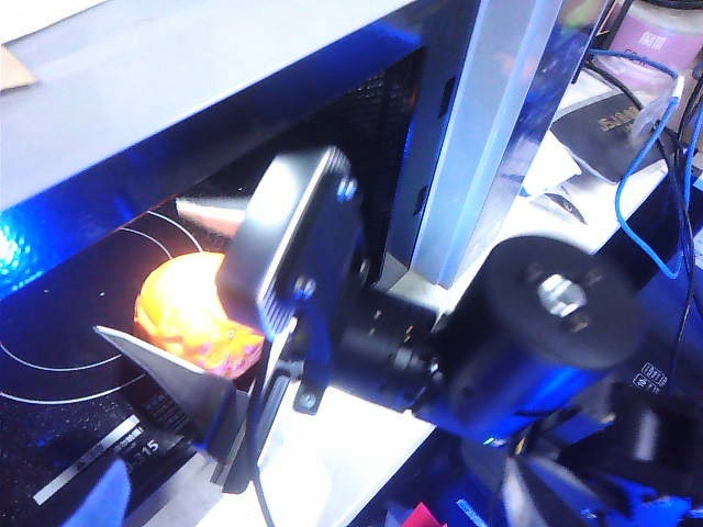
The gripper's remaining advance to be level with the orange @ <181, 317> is 12.8 cm.
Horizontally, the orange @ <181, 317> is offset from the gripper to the left.
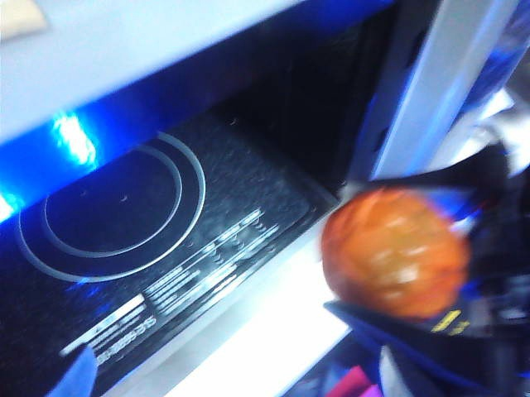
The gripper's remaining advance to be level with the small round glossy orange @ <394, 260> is 8.0 cm.
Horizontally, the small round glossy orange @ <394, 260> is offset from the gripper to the right.
